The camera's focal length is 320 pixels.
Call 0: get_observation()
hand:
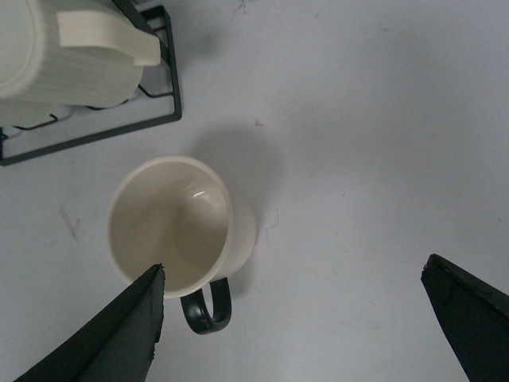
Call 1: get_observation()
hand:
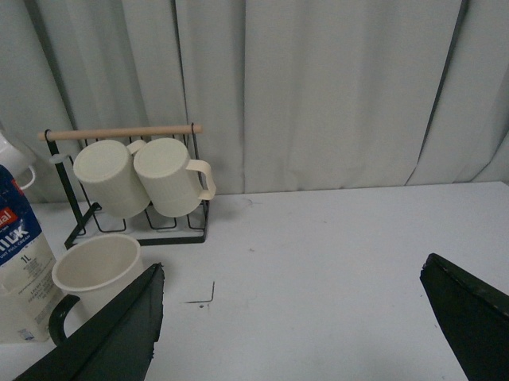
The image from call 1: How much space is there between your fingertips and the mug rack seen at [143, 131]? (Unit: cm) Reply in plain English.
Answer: Distance from the claw tips to the mug rack seen at [143, 131] is estimated at 44.8 centimetres.
